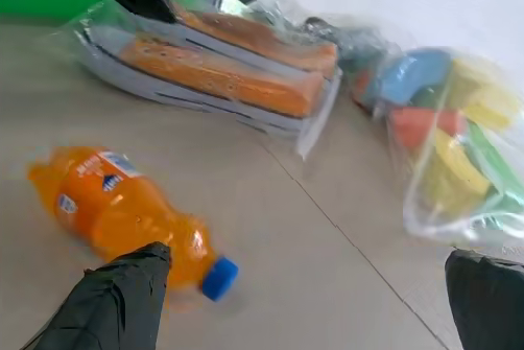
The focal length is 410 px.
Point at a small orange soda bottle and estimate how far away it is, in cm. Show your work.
Location: (89, 187)
Edge pixels: (52, 155), (219, 297)
Size in pixels = √((219 - 52)² + (297 - 155)²) = 219 px
Actual size ≈ 15.0 cm
Distance from the camera = focal length × actual size / size in pixels = 410 × 15.0 / 219 = 28.1 cm
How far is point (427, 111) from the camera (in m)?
0.51
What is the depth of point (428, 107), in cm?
51.3
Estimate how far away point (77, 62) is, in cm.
44.7
